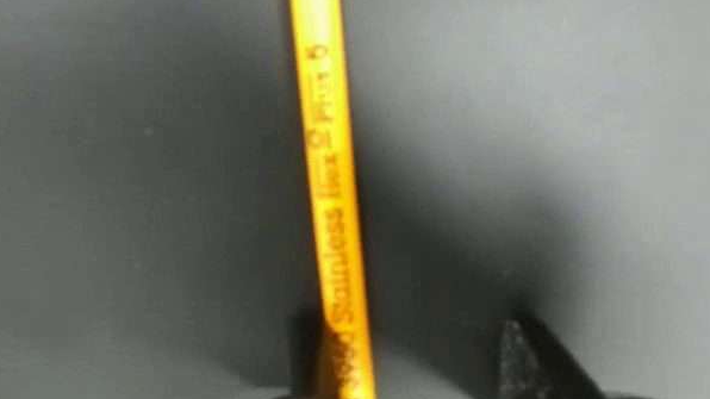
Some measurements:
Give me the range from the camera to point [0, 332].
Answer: 6.4 inches
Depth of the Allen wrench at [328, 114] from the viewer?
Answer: 6.0 inches
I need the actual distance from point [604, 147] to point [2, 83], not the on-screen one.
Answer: 4.3 inches
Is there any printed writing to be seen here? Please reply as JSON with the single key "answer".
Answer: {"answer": "yes"}
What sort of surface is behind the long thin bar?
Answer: The bar is over a plain grey surface.
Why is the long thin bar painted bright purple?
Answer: The bar isn't purple; it's yellow-orange.
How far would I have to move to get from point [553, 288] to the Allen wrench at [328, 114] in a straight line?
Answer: 2.2 inches
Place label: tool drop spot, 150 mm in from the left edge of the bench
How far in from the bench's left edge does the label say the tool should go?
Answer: 150 mm
